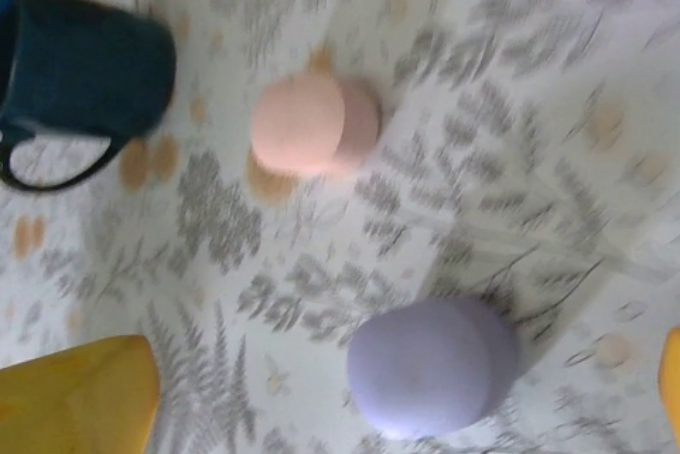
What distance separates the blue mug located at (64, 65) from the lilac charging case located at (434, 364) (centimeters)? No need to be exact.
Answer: Approx. 25 centimeters
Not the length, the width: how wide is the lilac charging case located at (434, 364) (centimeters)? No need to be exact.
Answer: Approx. 4 centimeters
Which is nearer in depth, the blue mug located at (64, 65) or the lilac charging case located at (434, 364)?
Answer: The lilac charging case
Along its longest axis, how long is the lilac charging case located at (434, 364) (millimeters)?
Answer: Approx. 59 millimeters
